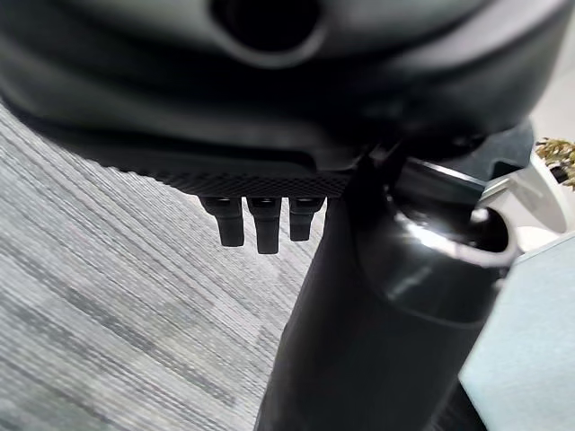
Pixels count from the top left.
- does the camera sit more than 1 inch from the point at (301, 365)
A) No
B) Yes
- B
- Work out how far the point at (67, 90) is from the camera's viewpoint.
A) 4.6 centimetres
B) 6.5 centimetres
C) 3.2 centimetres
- A
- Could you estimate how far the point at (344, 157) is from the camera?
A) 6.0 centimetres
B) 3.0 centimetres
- A
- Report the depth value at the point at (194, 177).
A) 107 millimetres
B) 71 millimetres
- B
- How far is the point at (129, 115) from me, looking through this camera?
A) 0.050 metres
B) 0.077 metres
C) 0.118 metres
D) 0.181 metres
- A
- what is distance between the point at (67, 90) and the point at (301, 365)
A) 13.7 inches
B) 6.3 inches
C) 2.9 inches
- C
